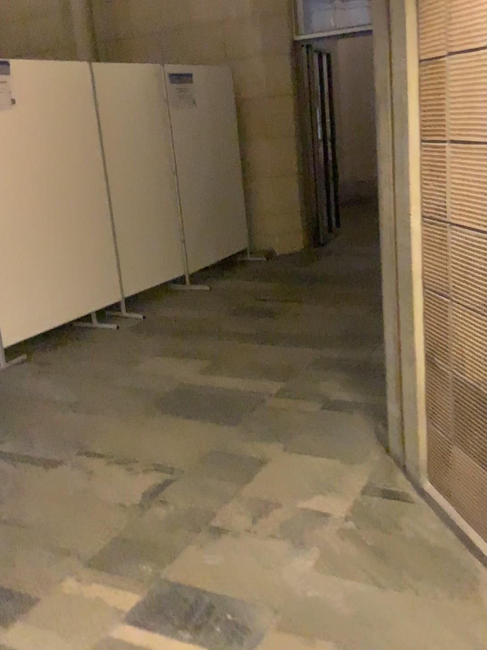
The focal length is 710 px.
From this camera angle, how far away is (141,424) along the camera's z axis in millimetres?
3589

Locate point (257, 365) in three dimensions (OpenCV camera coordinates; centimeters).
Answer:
(8, 24, 427)

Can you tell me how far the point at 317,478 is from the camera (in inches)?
115

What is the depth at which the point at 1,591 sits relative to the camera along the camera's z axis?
7.87ft

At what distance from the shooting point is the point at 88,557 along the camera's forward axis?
8.34 feet

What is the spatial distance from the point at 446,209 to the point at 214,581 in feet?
4.66

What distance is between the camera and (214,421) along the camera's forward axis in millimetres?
3550

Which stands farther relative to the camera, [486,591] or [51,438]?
[51,438]

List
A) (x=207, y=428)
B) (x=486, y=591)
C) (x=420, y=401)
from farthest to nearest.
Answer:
(x=207, y=428) > (x=420, y=401) > (x=486, y=591)

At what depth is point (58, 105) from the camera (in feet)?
16.1

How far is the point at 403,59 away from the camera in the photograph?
2360mm

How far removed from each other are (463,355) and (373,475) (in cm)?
84

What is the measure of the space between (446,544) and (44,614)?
4.33 feet

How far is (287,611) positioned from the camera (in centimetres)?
218

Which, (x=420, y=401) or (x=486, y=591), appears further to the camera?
(x=420, y=401)

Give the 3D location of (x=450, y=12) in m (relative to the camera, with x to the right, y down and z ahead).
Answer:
(0.60, -0.91, 2.01)

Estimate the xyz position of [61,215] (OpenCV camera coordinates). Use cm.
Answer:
(-129, -77, 498)

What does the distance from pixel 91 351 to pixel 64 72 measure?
1.97 meters

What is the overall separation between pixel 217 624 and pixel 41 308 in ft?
10.3

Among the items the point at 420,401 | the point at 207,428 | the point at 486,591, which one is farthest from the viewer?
the point at 207,428

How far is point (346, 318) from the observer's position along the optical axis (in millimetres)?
4972

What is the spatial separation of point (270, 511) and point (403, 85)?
5.33 feet
